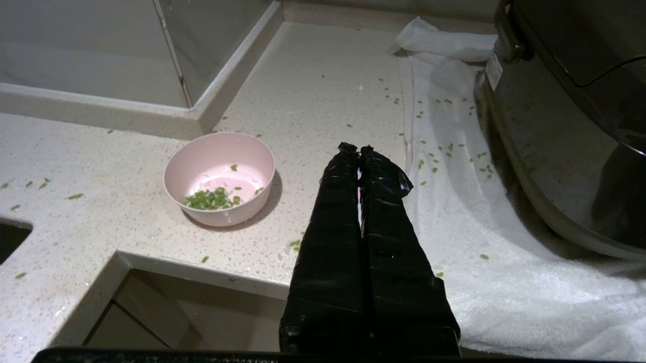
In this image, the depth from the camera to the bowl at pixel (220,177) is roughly 41 centimetres.
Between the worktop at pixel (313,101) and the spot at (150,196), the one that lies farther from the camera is the worktop at pixel (313,101).
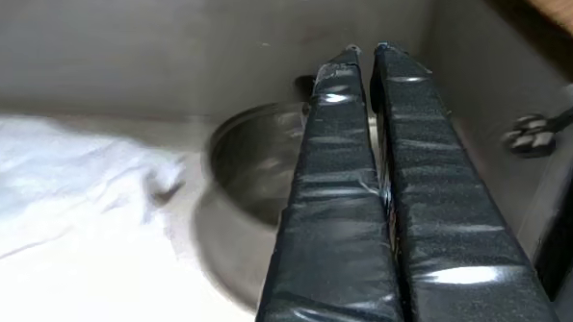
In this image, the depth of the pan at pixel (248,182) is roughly 68 centimetres.
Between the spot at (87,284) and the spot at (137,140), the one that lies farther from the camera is the spot at (137,140).
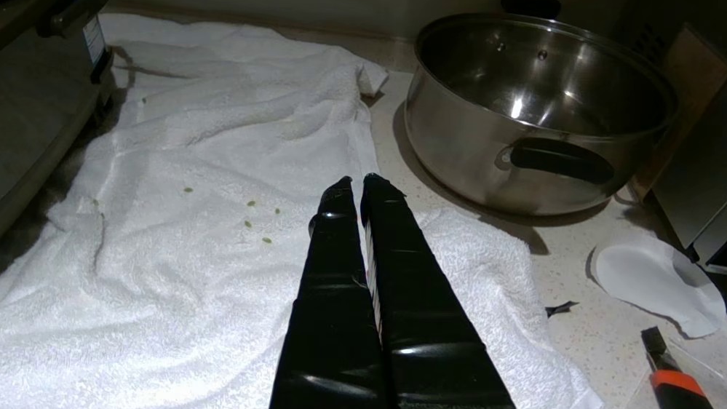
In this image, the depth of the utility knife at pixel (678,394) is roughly 34 centimetres.
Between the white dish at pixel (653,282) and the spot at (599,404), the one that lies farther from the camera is the white dish at pixel (653,282).
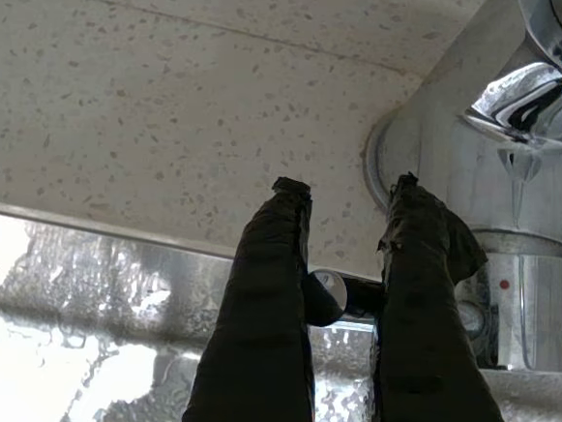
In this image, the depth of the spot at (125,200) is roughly 26 centimetres.
